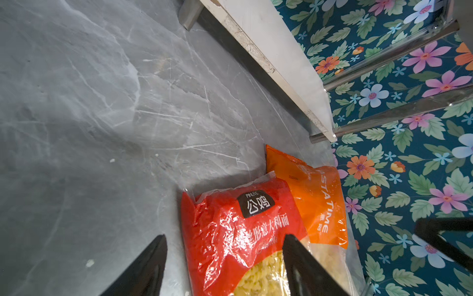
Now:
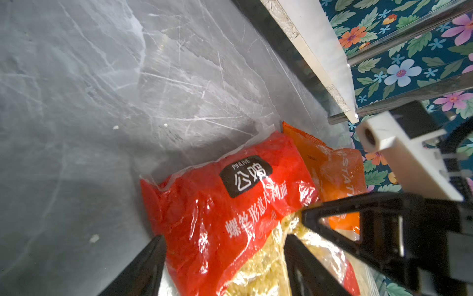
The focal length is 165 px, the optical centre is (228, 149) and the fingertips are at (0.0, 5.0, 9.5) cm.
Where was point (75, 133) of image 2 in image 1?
[77, 168]
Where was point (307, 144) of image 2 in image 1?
[289, 165]
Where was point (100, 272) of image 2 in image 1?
[94, 293]
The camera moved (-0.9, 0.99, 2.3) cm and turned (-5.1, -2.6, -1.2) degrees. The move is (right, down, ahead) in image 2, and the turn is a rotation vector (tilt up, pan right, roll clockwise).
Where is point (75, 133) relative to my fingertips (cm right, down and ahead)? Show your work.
In image 1: (77, 168)
Lens distortion: small, but non-square pixels can throw off triangulation
Depth ~ 11.3 cm
Right of the camera = (x - centre x) * depth / focal length = (75 - 228) * 11.3 / 165 = -10.5 cm
Down from the camera = (y - centre y) * depth / focal length = (133 - 149) * 11.3 / 165 = -1.1 cm
Offset = (right, down, depth) - fingertips = (-10.5, -1.1, 11.3) - (0.0, 5.0, 9.5) = (-10.5, -6.1, 1.8) cm
Between the fingers? no
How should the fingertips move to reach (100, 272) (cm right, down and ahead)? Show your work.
In image 1: (94, 293)
Lens distortion: small
Corrected for the turn = (94, 293) rotated by (5.1, 2.6, 1.2) degrees = (112, 262)
Parallax in x = 112 - 100 = 12 px
Pixels from centre = 112 - 228 = -116 px
Depth = (focal length * move right - pixels from centre * move ahead) / parallax = (165 * (-0.9) - (-116) * 2.3) / 12 = (-148.5 - (-266.8)) / 12 = 118.3 / 12 = 9.9 cm
Right of the camera ~ -7.8 cm
Down from the camera ~ 7.0 cm
Offset = (right, down, depth) - fingertips = (-7.8, 7.0, 9.9) - (0.0, 5.0, 9.5) = (-7.8, 2.0, 0.4) cm
Between the fingers? no
